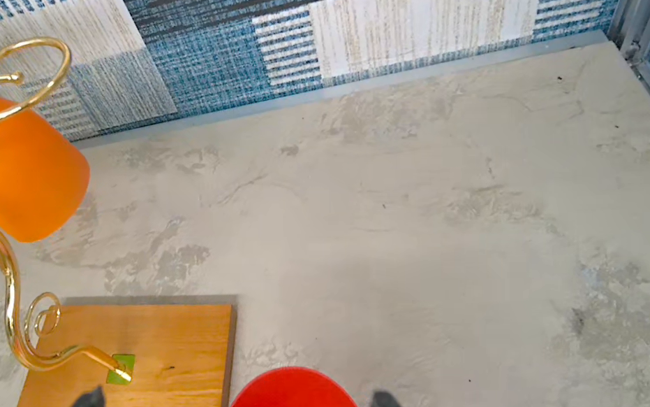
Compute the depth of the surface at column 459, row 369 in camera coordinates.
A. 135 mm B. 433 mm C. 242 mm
B
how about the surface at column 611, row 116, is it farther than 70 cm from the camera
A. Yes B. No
B
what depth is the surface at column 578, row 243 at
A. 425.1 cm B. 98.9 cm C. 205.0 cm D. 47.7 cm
D
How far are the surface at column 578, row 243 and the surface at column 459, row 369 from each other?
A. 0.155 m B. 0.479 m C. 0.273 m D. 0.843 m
A
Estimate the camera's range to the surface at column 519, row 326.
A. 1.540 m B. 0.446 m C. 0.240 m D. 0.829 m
B
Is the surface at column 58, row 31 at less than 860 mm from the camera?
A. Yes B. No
A
